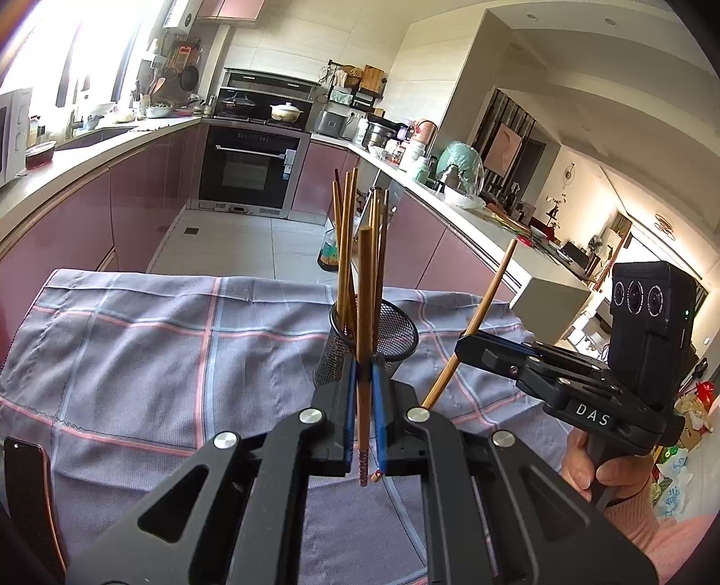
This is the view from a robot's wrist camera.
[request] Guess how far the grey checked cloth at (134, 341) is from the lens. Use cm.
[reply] 23 centimeters
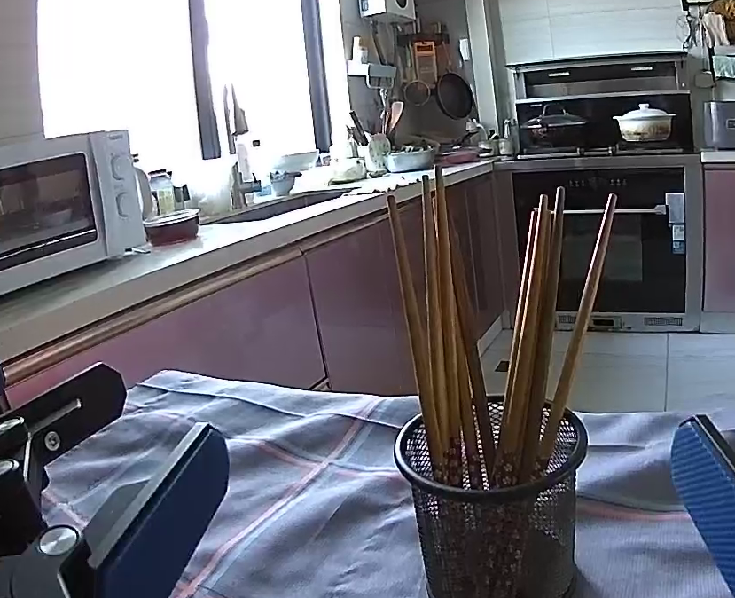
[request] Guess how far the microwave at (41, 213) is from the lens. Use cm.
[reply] 84 centimeters
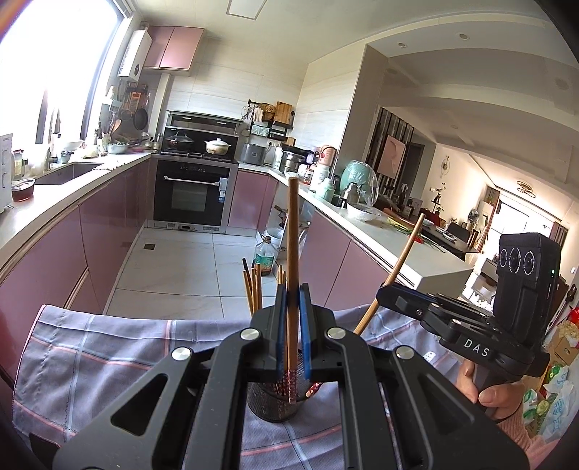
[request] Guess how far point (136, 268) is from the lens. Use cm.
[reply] 143 centimeters
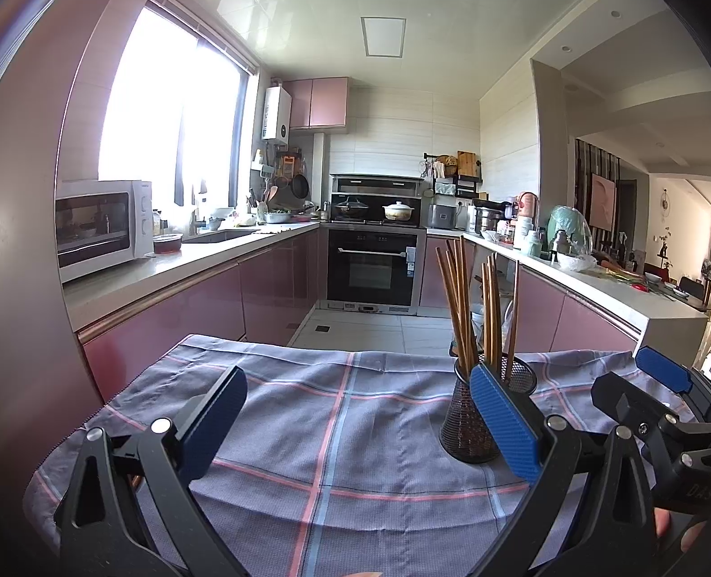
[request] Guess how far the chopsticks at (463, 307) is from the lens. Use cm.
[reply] 27 centimeters
